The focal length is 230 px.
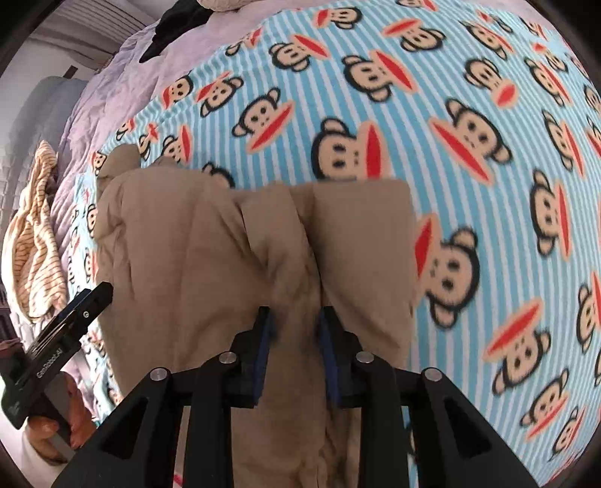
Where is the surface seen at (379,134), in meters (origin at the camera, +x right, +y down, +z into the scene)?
(0.077, -0.110, 0.177)

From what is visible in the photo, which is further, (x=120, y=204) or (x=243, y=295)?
(x=120, y=204)

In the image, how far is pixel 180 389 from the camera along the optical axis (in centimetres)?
6.4

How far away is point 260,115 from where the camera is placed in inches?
9.07

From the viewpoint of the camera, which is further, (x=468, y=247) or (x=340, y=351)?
(x=468, y=247)

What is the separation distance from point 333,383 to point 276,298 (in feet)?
0.176

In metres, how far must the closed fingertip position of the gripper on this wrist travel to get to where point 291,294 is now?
0.026

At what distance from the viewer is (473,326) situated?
0.139 metres

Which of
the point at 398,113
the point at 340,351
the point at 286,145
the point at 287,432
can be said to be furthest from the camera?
the point at 286,145

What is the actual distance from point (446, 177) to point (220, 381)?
0.679 feet

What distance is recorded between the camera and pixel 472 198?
0.146m

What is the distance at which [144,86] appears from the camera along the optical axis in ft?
1.227

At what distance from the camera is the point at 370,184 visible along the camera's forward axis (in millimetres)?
109

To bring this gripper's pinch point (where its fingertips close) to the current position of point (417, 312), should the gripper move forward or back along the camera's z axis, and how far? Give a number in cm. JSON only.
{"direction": "forward", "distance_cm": 3.1}

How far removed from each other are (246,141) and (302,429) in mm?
271

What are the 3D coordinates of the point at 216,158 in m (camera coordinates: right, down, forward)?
(-0.096, -0.121, 0.254)

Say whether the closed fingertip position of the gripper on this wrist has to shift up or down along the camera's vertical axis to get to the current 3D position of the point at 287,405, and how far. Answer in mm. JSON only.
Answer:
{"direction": "down", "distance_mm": 44}

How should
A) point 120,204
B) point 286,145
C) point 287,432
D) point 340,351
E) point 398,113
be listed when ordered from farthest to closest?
point 286,145
point 398,113
point 120,204
point 287,432
point 340,351

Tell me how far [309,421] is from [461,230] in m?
0.175

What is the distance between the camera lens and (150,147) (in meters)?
0.302

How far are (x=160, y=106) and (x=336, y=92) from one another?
320 mm

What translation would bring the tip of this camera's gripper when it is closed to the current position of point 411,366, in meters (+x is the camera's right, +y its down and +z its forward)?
(0.095, 0.054, 0.028)

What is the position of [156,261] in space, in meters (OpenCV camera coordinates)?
(-0.091, 0.003, 0.132)

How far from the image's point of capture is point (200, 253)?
128 millimetres

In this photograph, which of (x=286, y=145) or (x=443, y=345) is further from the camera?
(x=286, y=145)

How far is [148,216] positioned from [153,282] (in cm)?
4.5

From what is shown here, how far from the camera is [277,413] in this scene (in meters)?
0.105
